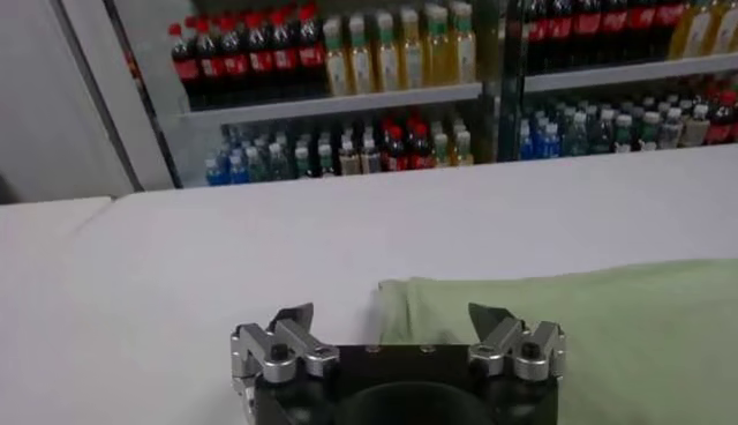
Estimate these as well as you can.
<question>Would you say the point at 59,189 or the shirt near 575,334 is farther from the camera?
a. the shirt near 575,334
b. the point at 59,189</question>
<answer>b</answer>
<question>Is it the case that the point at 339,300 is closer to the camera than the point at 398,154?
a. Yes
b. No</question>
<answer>a</answer>
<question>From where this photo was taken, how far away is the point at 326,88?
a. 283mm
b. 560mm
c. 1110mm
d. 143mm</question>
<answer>c</answer>
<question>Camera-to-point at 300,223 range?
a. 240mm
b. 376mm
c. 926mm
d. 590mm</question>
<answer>b</answer>
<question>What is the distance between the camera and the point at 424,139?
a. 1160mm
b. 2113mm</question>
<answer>a</answer>
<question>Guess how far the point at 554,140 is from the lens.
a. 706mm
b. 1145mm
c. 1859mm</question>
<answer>b</answer>
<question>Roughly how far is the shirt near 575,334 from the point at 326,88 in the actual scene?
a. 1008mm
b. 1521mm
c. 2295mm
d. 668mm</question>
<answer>a</answer>
